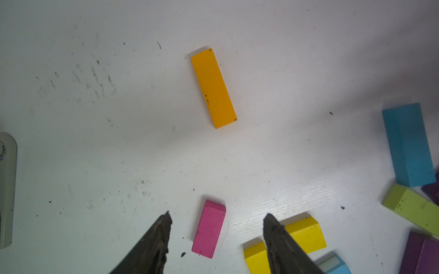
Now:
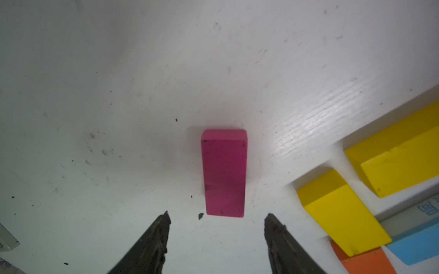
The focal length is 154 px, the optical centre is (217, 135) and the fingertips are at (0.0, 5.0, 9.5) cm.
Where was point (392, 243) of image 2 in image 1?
out of view
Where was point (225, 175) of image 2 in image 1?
[210, 227]
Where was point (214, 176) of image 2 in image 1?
[204, 227]
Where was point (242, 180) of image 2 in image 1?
[217, 234]
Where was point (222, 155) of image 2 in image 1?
[212, 216]
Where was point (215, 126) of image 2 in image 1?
[212, 200]
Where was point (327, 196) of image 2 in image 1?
[256, 254]
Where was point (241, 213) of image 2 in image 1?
[211, 256]
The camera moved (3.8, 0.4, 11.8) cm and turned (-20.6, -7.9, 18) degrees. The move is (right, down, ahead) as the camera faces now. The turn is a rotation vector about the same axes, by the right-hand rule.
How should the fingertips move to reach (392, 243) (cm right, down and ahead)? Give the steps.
Match in image 1: out of view, so can't triangulate
Depth ~ 10.8 cm
Right of the camera ~ 12.3 cm
Down from the camera ~ 7.2 cm
From the fingertips = (right, down, depth) - fingertips = (12.3, 7.2, 10.8) - (0.0, 5.0, 9.5) = (12.3, 2.2, 1.3) cm
Is that point where the fingertips would close? no
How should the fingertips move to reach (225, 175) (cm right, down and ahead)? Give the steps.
Match in image 1: (210, 227)
Lens distortion: small
With the camera's turn undone = (210, 227) rotated by (20.6, 7.9, -18) degrees = (248, 159)
Parallax in x = 248 - 225 = 23 px
Pixels from centre = 248 - 217 = 31 px
Depth = (focal length * move right - pixels from centre * move ahead) / parallax = (154 * 3.8 - 31 * 11.8) / 23 = (585.2 - 365.8) / 23 = 219.4 / 23 = 9.5 cm
Right of the camera ~ 0.5 cm
Down from the camera ~ 2.3 cm
From the fingertips = (right, down, depth) - fingertips = (0.5, 2.3, 9.5) - (0.0, 5.0, 9.5) = (0.5, -2.7, 0.0) cm
Is that point where the fingertips would close? no
